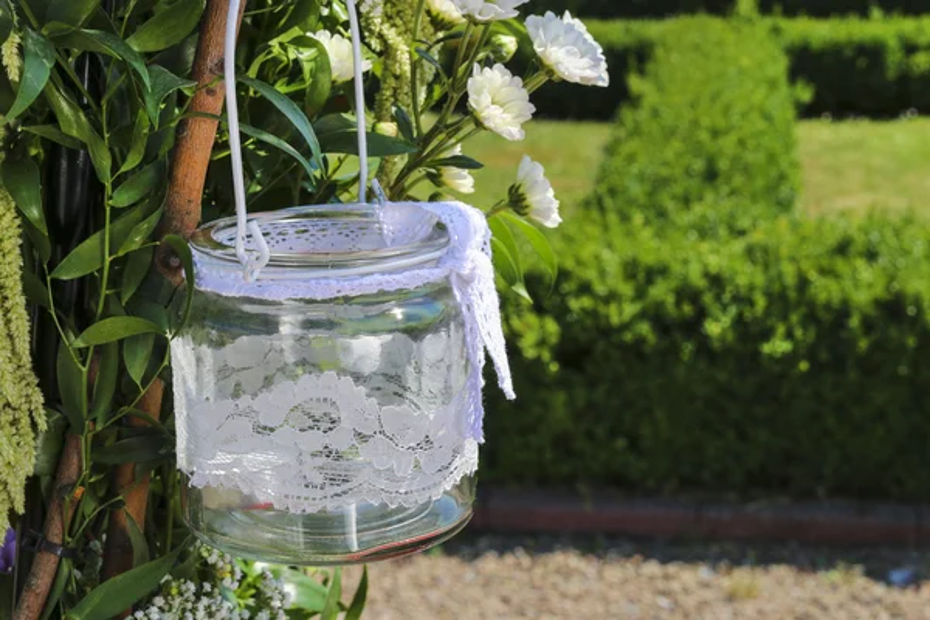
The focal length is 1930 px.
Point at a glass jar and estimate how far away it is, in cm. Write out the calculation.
Pixel: (324, 399)
Edges: (315, 210), (334, 563)
Apparent size = √((334 − 315)² + (563 − 210)²) = 354 px
True size ≈ 11.2 cm
Depth = focal length × true size ÷ apparent size = 1930 × 11.2 ÷ 354 = 61.1 cm
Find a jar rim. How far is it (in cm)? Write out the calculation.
Pixel: (327, 261)
Edges: (191, 236), (448, 242)
Apparent size = √((448 − 191)² + (242 − 236)²) = 257 px
True size ≈ 7.9 cm
Depth = focal length × true size ÷ apparent size = 1930 × 7.9 ÷ 257 = 59.3 cm
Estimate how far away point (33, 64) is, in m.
0.564
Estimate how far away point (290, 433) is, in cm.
60.4
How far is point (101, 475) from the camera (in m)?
0.658
